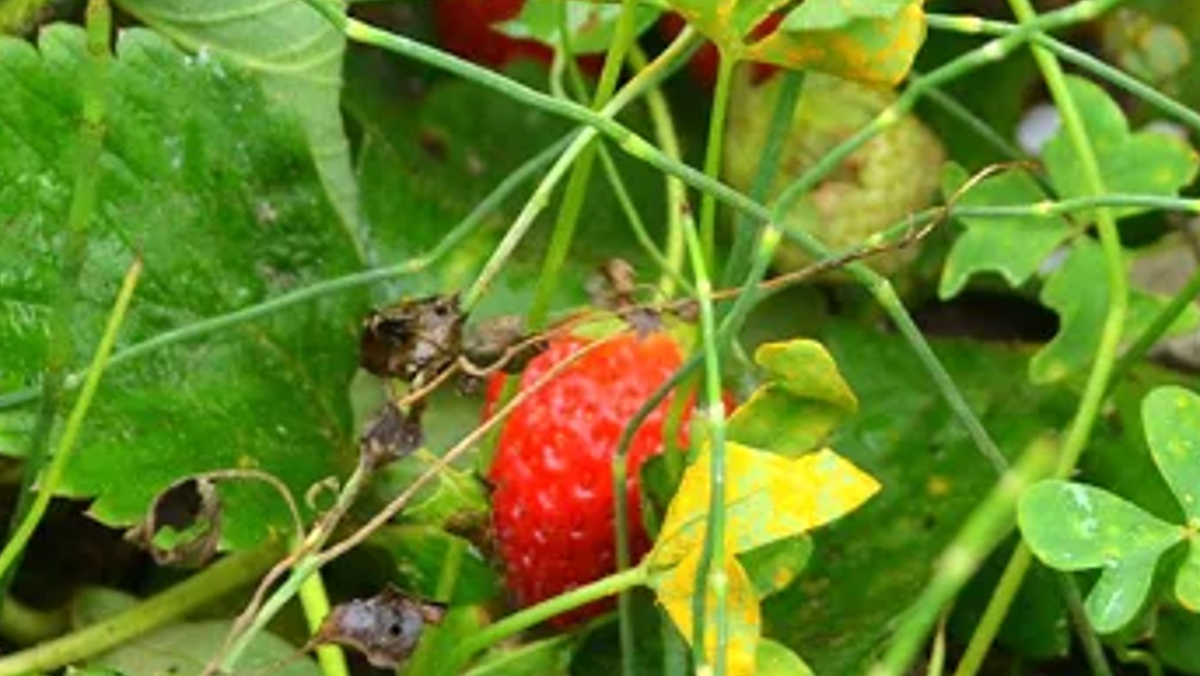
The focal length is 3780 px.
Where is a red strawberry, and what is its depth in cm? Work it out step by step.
Position in the image: (575, 453)
Edges: (519, 604), (624, 330)
Apparent span = √((624 − 519)² + (604 − 330)²) = 293 px
True span ≈ 2.9 cm
Distance = focal length × true span / apparent span = 3780 × 2.9 / 293 = 37.4 cm
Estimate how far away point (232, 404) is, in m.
0.387
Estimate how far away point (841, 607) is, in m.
0.393
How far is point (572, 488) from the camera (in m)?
0.370
